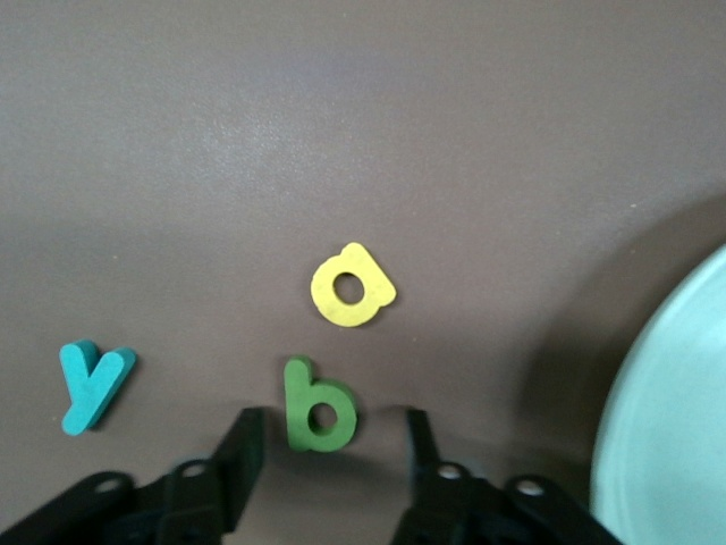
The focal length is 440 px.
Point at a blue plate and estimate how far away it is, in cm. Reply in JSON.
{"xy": [659, 466], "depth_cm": 14.4}
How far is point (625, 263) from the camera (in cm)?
14.9
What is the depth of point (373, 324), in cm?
15.6
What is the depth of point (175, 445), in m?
0.161
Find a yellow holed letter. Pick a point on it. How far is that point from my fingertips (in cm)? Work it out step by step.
Where the fingertips would meet: at (337, 434), depth ≈ 16.4 cm
Yellow holed letter: at (354, 261), depth ≈ 15.0 cm
Ahead = object depth − fingertip depth = 15.0 − 16.4 = -1.4 cm
Right of the fingertips ≈ 0.7 cm
Down from the fingertips ≈ -6.4 cm
Straight-line distance = √(ahead² + right² + down²) = √((-1.4)² + 0.7² + (-6.4)²) = 6.6 cm
